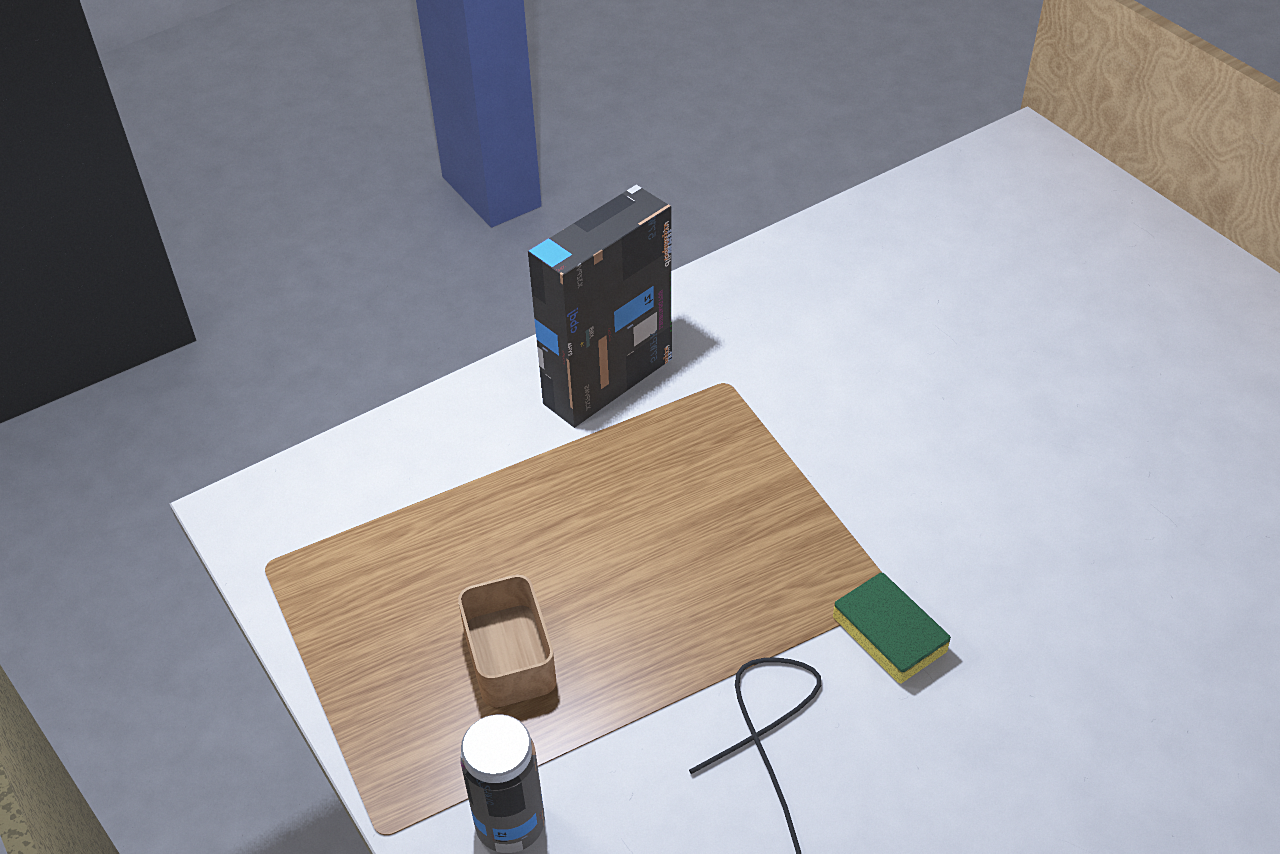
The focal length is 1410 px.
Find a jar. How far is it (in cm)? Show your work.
Pixel: (502, 783)
Edge pixels: (467, 791), (538, 775)
Apparent size = √((538 - 467)² + (791 - 775)²) = 73 px
Actual size ≈ 6.1 cm
Distance from the camera = focal length × actual size / apparent size = 1410 × 6.1 / 73 = 117.8 cm
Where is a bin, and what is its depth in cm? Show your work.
Pixel: (507, 640)
Edge pixels: (492, 580), (524, 699)
Apparent size = √((524 - 492)² + (699 - 580)²) = 123 px
Actual size ≈ 12.9 cm
Distance from the camera = focal length × actual size / apparent size = 1410 × 12.9 / 123 = 147.9 cm
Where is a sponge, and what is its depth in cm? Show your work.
Pixel: (891, 627)
Edge pixels: (854, 589), (928, 663)
Apparent size = √((928 - 854)² + (663 - 589)²) = 105 px
Actual size ≈ 10.6 cm
Distance from the camera = focal length × actual size / apparent size = 1410 × 10.6 / 105 = 142.3 cm
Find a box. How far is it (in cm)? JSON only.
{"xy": [603, 303], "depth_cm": 155.3}
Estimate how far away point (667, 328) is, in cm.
167.5
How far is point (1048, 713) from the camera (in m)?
1.378
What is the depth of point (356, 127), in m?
3.604
